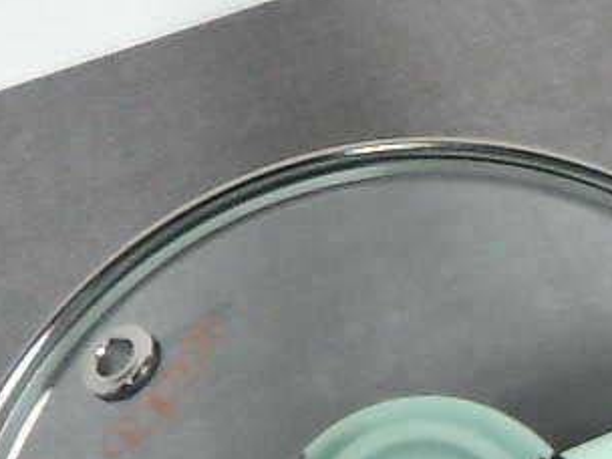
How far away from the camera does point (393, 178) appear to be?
175 millimetres

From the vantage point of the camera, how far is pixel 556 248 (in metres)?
0.412

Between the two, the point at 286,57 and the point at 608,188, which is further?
the point at 286,57

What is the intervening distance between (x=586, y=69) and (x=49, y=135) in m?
0.288

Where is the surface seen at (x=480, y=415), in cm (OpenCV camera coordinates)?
(2.0, 2.2, 10.4)

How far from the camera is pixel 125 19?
20.17 inches

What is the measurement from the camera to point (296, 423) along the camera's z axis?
0.420 meters

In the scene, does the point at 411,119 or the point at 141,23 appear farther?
the point at 141,23

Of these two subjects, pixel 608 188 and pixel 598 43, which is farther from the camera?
pixel 598 43

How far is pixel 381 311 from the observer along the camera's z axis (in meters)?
0.427

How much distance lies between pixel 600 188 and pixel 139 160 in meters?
0.358

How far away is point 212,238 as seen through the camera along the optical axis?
0.581ft

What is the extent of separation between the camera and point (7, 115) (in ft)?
1.701

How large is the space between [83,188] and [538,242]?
0.234 m

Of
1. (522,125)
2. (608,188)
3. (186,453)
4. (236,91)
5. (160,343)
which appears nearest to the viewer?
(608,188)

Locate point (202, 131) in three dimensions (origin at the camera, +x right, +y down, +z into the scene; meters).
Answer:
(-0.054, -0.051, 0.497)

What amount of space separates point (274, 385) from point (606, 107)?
225 millimetres

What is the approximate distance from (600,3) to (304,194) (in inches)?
15.02

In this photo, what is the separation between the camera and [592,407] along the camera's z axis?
1.292ft

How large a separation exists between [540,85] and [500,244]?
11.1 cm

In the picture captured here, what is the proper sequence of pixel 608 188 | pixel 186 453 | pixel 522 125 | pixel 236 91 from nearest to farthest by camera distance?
pixel 608 188
pixel 186 453
pixel 522 125
pixel 236 91

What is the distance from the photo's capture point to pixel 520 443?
0.342ft

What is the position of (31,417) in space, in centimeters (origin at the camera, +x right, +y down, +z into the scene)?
(-4.8, 3.3, 16.7)
